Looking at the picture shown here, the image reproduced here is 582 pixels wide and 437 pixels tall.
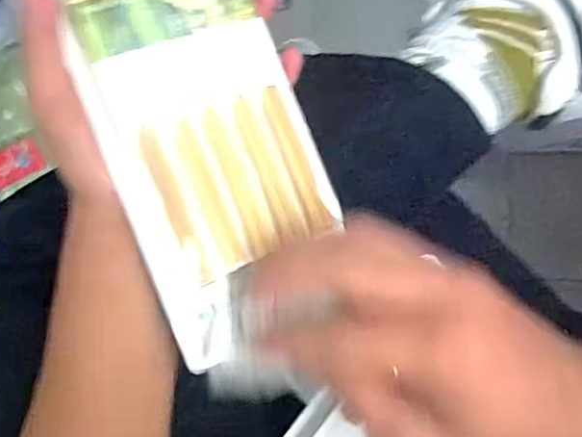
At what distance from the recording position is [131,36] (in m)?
0.269

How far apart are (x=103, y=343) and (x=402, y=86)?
281mm

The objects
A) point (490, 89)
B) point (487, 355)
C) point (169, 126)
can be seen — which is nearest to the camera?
point (487, 355)

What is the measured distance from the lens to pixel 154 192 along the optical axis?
0.274 meters

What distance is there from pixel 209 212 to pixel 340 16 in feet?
2.741

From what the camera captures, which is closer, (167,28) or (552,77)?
(167,28)

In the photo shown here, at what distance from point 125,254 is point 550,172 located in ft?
3.176

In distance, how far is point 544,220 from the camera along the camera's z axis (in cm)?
111.3

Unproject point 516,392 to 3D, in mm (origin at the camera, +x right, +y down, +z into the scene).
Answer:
(80, 62, 228)

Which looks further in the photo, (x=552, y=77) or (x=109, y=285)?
(x=552, y=77)

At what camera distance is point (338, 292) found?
252mm

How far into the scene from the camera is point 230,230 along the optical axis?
0.932 feet

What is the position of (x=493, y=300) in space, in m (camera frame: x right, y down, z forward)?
(0.076, 0.031, 0.239)

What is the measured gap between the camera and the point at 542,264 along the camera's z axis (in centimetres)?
112.5

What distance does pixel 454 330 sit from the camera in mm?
226

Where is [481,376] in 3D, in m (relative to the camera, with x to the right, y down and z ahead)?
(0.066, 0.056, 0.224)

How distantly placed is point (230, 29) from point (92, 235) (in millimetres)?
125

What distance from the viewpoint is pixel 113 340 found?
282 millimetres

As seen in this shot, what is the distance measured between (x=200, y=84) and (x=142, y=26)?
0.128 feet

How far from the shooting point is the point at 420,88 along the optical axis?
43.3cm

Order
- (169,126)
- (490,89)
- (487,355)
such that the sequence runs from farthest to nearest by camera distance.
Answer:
(490,89), (169,126), (487,355)

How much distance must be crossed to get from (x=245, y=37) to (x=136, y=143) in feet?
0.271
